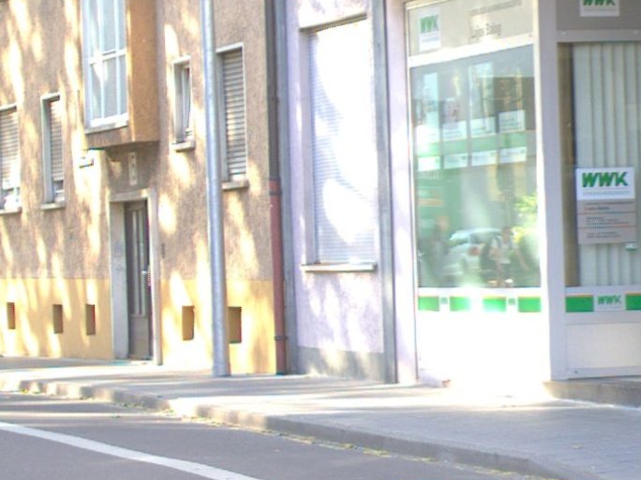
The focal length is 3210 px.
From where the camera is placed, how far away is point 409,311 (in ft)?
96.5

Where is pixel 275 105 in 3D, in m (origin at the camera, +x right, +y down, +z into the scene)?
(-0.47, -1.39, 33.38)

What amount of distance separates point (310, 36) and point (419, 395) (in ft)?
25.8

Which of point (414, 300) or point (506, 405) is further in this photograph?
point (414, 300)

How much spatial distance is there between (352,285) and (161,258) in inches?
323

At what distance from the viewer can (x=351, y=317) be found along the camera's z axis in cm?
3141

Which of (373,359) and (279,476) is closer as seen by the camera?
(279,476)

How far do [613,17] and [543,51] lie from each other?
0.83 m

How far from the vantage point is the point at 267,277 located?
33928mm

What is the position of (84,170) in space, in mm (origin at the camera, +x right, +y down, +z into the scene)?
(-3135, -915, 42932)

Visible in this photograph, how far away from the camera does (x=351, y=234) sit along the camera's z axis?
3167 centimetres

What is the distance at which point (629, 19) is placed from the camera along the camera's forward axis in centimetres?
2556

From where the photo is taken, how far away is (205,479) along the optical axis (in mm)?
18833

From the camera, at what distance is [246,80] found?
34.6 m

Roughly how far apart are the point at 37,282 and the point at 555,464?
26553 mm

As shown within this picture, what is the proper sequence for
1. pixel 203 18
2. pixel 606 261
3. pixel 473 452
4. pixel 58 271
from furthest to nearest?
1. pixel 58 271
2. pixel 203 18
3. pixel 606 261
4. pixel 473 452

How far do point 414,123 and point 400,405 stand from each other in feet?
17.6

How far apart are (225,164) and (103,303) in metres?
6.57

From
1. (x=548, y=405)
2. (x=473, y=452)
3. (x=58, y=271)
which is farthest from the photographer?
(x=58, y=271)

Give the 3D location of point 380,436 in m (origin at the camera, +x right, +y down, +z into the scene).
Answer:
(0.43, 1.39, 22.73)

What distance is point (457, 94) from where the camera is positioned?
28.1 meters

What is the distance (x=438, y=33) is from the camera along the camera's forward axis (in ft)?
93.8

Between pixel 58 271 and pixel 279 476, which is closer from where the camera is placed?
pixel 279 476
